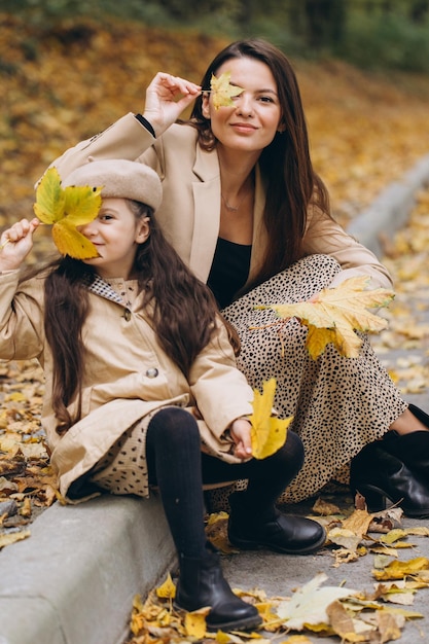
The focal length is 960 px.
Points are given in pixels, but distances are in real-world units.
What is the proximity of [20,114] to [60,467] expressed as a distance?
307 inches

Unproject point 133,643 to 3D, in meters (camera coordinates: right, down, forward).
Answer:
(-0.21, 0.81, 2.43)

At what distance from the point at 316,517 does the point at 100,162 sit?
4.62 feet

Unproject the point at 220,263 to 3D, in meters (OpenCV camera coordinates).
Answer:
(0.02, -0.21, 3.48)

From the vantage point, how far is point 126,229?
9.41 ft

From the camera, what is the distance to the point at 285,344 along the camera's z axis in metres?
3.17

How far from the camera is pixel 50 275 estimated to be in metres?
2.88

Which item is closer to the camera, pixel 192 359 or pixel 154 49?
pixel 192 359

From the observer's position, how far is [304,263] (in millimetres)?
3463

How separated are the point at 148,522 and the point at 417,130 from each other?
1517cm

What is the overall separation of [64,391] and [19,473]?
68cm

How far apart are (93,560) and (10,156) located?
24.0 feet

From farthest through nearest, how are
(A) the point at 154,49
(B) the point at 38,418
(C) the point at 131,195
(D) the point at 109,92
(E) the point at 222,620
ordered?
1. (A) the point at 154,49
2. (D) the point at 109,92
3. (B) the point at 38,418
4. (C) the point at 131,195
5. (E) the point at 222,620

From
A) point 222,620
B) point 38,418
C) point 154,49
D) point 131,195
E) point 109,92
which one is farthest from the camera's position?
point 154,49

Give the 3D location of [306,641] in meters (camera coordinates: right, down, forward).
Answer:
(0.23, 0.81, 2.45)

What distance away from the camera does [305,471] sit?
10.9 ft

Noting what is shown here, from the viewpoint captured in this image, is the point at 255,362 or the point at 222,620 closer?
the point at 222,620

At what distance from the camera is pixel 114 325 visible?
111 inches

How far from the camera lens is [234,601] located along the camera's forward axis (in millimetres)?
2496

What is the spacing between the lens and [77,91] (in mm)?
11508

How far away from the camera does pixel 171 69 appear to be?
14031 mm

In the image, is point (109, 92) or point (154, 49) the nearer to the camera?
point (109, 92)

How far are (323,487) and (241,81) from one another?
1.50 metres
